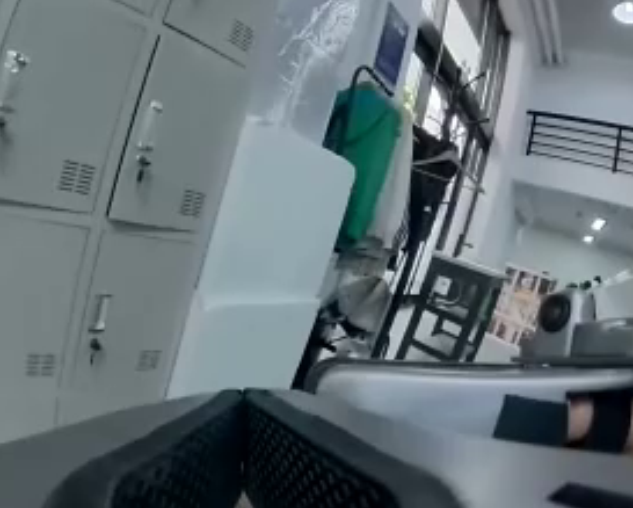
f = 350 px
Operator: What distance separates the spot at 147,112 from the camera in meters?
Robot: 0.65
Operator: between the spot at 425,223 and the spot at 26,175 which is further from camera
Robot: spot at 425,223
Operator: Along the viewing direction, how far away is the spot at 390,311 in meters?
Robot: 1.88
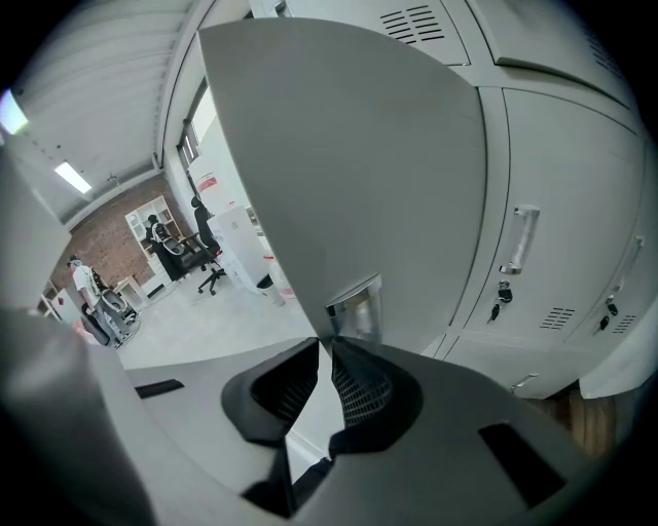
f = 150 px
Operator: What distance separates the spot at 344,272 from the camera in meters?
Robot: 0.10
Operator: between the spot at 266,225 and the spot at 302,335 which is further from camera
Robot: spot at 302,335
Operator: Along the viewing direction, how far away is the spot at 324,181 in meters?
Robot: 0.08
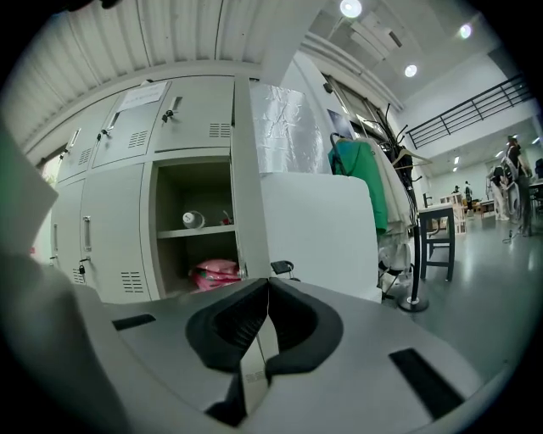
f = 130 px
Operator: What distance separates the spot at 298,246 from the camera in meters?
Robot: 0.35
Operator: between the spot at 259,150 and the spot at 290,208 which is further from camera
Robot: spot at 259,150
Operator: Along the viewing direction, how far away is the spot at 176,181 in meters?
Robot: 0.44
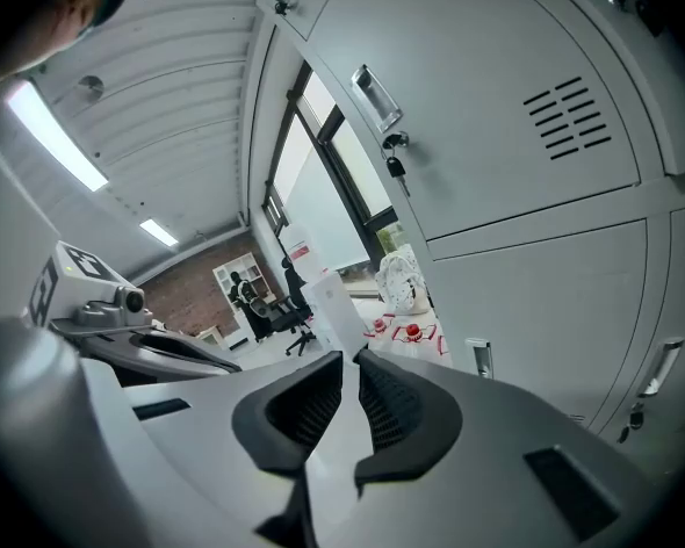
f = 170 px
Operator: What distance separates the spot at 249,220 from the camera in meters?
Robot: 3.85
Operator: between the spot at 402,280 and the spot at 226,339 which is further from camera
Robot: spot at 226,339
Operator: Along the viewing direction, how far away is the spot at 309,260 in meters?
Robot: 1.40
